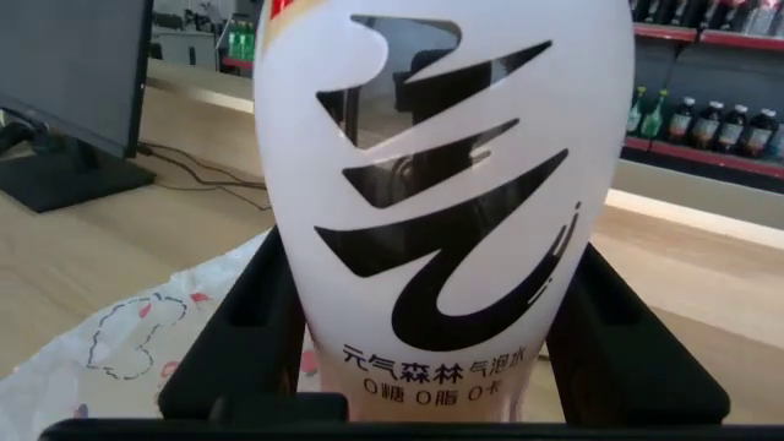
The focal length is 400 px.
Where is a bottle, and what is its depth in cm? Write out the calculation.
Position in the image: (684, 110)
Endpoints: (676, 144), (686, 97)
Size in the image = sqrt((686 - 676)**2 + (144 - 97)**2) = 48 px
True size ~ 18.8 cm
Distance from the camera = focal length * true size / size in the image = 400 * 18.8 / 48 = 156.7 cm
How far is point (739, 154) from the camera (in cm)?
154.2
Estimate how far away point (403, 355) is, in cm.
7.8
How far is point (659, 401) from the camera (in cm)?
6.3
